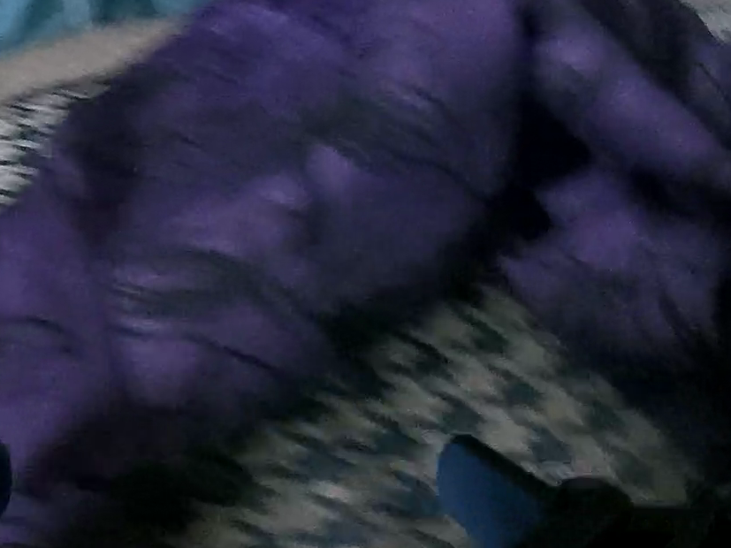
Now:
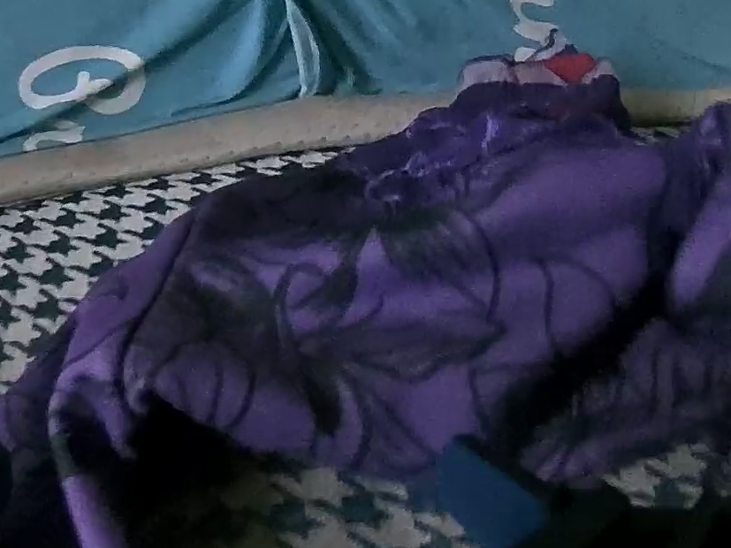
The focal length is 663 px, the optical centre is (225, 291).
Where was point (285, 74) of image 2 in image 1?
[56, 8]
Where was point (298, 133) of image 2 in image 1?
[77, 64]
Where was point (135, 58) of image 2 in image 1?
out of view
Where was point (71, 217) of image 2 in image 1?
out of view
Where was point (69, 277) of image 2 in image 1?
out of view
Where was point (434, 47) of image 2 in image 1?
out of view
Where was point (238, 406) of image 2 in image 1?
moved
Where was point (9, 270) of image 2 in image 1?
out of view
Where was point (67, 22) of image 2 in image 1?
out of view
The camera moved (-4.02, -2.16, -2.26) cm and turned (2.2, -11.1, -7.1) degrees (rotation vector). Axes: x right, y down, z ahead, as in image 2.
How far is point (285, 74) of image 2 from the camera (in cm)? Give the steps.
Match in image 1: (56, 8)
Lens distortion: too large to triangulate
Depth by eye ≈ 36.8 cm
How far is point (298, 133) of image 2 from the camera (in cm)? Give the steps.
Match in image 1: (77, 64)
Lens distortion: too large to triangulate
Depth by eye ≈ 35.9 cm
